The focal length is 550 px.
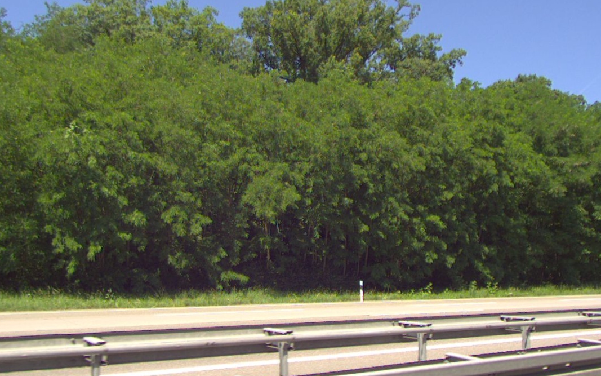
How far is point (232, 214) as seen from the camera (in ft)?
124

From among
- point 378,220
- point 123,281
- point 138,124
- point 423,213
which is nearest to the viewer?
point 138,124

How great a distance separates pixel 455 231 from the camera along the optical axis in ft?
130

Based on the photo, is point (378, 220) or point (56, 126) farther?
point (378, 220)

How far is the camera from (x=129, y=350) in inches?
202

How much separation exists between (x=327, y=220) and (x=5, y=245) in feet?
61.5

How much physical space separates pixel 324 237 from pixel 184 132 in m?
12.3

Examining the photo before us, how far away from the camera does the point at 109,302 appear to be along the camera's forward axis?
23.1 m

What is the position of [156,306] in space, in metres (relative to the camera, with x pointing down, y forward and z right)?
(4.31, 20.32, -5.49)

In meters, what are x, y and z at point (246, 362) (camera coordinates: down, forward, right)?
(2.39, 7.68, -0.77)

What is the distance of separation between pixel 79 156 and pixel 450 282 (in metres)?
27.5

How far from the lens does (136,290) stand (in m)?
27.8

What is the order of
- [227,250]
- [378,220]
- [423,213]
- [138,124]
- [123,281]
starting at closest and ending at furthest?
[138,124]
[123,281]
[227,250]
[423,213]
[378,220]

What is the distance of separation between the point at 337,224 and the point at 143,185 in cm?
1177

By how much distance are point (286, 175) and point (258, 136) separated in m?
3.90

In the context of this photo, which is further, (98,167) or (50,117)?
(50,117)

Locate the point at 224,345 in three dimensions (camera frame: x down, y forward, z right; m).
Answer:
(1.61, 5.77, -0.82)

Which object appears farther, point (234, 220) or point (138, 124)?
point (234, 220)

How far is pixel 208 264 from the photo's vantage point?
101ft

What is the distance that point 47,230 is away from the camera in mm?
27695

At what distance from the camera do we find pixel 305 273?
36.4 metres

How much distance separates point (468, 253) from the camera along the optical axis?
1629 inches

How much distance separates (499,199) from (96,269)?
93.8ft
